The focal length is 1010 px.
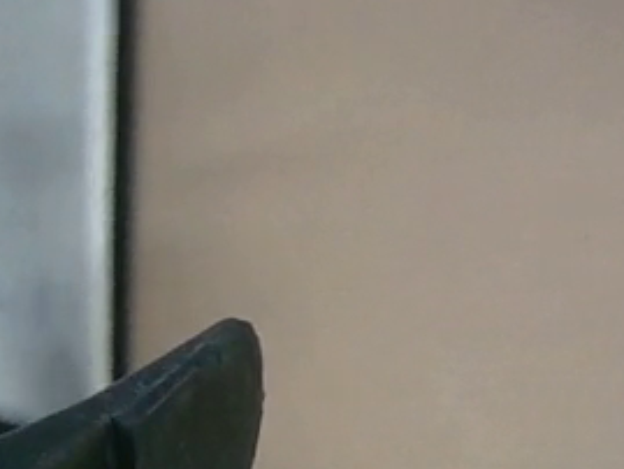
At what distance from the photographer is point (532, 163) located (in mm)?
272

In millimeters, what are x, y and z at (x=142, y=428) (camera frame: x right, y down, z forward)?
(-17, 20, 110)

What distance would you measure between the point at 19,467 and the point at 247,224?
0.906 feet

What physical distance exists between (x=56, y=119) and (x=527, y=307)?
25.2cm

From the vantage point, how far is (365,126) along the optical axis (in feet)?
1.04

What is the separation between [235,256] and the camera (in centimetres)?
38.0

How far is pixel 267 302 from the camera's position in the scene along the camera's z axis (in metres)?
0.37

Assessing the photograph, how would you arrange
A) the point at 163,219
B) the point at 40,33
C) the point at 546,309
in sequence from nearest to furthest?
the point at 546,309, the point at 163,219, the point at 40,33

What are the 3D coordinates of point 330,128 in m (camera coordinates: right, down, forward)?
(0.007, -0.034, 0.331)

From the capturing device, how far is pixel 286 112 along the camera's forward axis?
34.6cm

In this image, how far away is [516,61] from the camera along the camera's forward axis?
0.27 meters

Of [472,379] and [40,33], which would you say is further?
[40,33]

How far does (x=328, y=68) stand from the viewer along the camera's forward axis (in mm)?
327

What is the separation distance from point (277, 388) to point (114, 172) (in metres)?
0.12

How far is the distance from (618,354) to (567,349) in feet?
0.06

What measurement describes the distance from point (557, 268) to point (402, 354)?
71 mm

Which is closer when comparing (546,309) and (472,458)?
(546,309)

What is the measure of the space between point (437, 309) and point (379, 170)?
1.85 inches

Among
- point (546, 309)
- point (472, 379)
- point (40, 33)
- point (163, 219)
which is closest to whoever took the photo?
point (546, 309)

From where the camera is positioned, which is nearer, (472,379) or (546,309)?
(546,309)

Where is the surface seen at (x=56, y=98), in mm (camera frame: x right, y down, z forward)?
(-103, -57, 456)

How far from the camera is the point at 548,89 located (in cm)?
26.3

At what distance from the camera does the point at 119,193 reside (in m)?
0.43
